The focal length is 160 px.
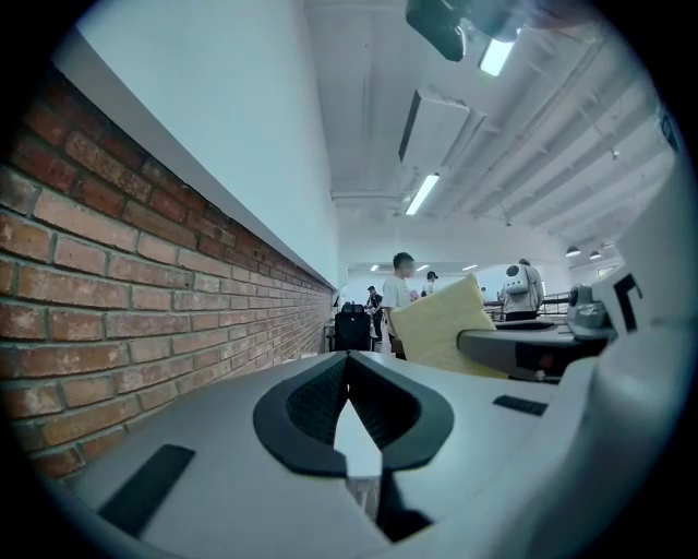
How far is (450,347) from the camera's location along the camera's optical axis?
15.5 centimetres

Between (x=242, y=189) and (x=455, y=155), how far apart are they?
2421 millimetres

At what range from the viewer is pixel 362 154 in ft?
6.61

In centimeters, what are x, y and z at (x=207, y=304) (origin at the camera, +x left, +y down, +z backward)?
(43.7, 8.4, -41.4)

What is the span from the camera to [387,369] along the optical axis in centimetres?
8.1

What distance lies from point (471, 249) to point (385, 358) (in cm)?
491.8

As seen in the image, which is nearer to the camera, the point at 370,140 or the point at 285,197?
the point at 285,197

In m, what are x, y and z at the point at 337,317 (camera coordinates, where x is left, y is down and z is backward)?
(0.159, 0.584, -2.337)

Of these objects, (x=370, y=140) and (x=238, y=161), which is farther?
(x=370, y=140)

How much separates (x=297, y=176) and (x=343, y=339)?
195.2cm

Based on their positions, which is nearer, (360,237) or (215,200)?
(215,200)

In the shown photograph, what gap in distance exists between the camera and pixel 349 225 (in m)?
3.70

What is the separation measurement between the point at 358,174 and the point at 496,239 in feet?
13.96

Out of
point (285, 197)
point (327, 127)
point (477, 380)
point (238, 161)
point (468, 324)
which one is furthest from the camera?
point (327, 127)

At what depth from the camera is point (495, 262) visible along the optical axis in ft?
11.96

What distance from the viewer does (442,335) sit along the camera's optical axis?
0.527ft

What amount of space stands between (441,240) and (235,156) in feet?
14.26

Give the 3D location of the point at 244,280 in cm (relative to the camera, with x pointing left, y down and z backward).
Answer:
(43.3, 1.2, -61.9)

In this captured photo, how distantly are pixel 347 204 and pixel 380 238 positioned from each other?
1.18 m

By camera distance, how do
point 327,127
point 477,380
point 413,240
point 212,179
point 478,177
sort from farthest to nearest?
point 413,240 → point 478,177 → point 327,127 → point 212,179 → point 477,380

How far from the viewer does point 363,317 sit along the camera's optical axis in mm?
2340

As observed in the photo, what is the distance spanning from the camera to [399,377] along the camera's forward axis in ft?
0.24

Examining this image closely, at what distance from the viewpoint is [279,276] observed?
0.97 meters
